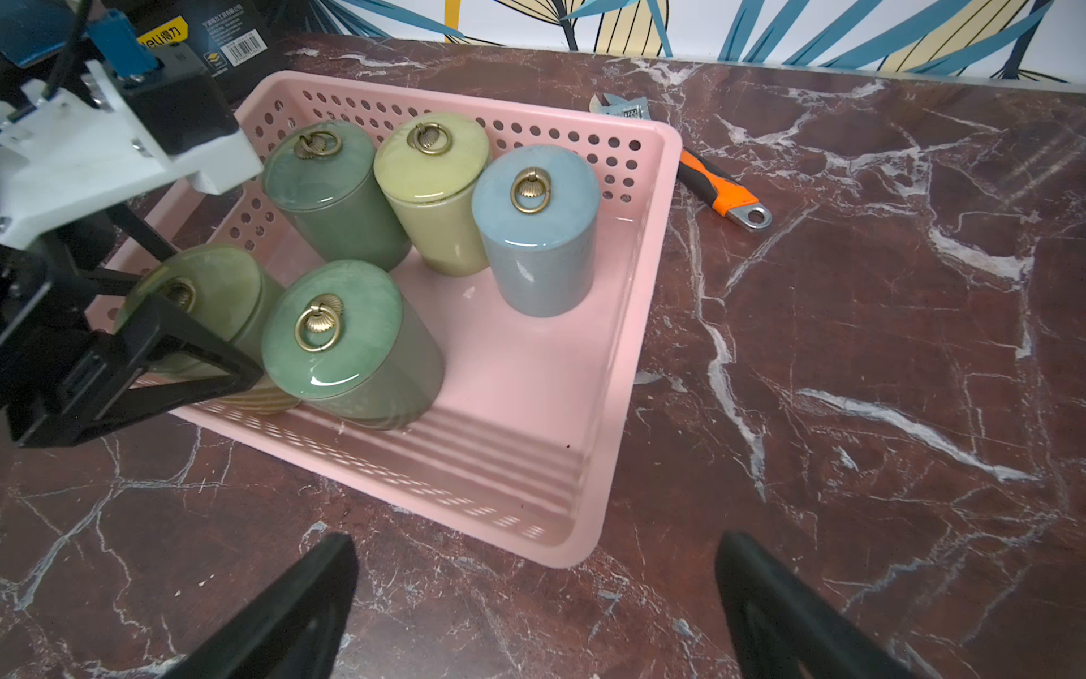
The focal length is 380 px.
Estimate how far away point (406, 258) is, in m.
0.333
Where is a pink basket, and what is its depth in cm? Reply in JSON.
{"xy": [623, 365], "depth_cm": 19.1}
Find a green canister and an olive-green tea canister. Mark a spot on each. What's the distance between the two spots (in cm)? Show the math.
Green canister: pixel (331, 338), depth ≈ 19.6 cm
Olive-green tea canister: pixel (223, 282), depth ≈ 21.7 cm
Difference across the image ≈ 7.9 cm
Depth difference = 21.7 - 19.6 = 2.1 cm
Distance = √(difference across the image² + depth difference²) = √(7.9² + 2.1²) = 8.2 cm
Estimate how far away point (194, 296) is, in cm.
21.0
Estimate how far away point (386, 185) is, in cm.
24.9
